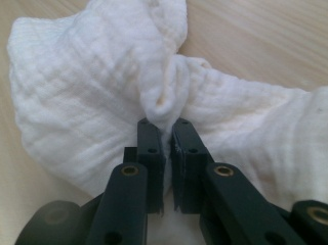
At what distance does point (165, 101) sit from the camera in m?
0.101

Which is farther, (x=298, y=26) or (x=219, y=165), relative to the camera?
(x=298, y=26)

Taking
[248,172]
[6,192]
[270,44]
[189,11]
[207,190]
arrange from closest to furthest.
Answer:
[207,190] < [248,172] < [6,192] < [270,44] < [189,11]

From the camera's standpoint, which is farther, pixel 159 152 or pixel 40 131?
pixel 40 131

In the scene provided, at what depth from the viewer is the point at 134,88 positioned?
10.2cm

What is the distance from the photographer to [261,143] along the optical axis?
0.095 meters

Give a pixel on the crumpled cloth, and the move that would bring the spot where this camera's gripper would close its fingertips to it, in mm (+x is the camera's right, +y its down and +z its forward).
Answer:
(80, 102), offset (-39, -18, -7)

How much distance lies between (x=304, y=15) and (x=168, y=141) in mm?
125

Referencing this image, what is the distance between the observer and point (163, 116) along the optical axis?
3.90 inches

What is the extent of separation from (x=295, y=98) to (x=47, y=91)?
115 mm

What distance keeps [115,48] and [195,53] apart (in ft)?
0.202

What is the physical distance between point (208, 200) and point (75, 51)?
8.8cm

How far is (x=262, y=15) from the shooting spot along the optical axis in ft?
0.503

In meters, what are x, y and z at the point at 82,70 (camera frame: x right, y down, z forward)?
(-0.038, -0.024, 0.101)

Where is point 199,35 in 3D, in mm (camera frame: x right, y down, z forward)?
(23, -59, 153)

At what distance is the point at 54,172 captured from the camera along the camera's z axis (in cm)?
10.1

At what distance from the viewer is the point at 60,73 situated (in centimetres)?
10.3

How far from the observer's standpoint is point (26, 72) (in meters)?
0.108
